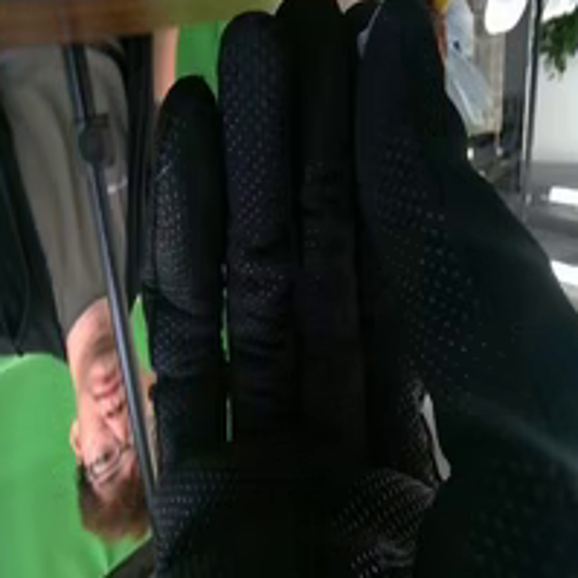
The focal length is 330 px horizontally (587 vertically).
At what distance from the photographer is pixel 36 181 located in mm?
583

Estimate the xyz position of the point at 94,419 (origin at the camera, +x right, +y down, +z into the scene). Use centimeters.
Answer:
(-40.7, 15.4, 68.5)

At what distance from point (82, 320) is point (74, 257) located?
7.9cm

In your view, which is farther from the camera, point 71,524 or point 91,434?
point 71,524

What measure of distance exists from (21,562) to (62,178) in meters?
0.890

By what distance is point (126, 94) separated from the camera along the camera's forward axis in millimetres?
636

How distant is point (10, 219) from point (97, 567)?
949 millimetres

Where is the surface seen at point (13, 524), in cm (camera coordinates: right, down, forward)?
(-87.8, 42.1, 104.4)

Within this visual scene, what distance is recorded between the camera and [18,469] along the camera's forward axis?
3.408 feet

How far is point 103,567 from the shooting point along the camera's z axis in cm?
123.7

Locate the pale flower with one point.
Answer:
(463, 59)

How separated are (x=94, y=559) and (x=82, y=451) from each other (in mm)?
689

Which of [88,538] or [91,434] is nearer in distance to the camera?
[91,434]

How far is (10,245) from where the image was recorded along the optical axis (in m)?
0.584

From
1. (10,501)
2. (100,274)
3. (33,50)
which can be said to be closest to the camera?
(33,50)

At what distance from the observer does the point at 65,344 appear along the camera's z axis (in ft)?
2.280

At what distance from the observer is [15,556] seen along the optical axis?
41.75 inches

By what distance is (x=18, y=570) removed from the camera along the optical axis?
1069mm
